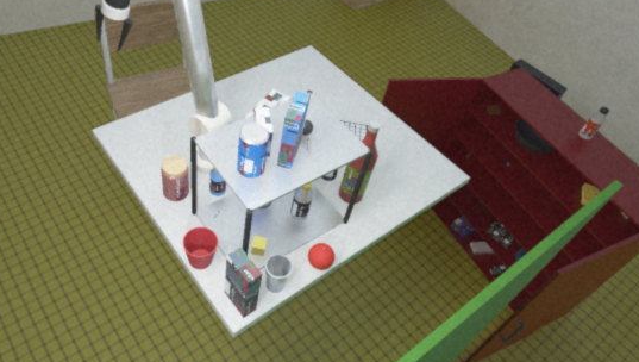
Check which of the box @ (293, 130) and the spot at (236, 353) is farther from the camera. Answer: The spot at (236, 353) is further.
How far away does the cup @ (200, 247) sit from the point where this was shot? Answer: About 1.38 m.
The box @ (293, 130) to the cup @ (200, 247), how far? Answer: approx 0.47 m
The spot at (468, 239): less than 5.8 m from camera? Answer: Yes
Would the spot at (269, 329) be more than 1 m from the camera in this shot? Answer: Yes
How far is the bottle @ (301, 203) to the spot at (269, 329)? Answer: approx 1.01 m
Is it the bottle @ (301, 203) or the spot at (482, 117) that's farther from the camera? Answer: My answer is the spot at (482, 117).
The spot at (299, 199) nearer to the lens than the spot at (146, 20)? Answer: Yes
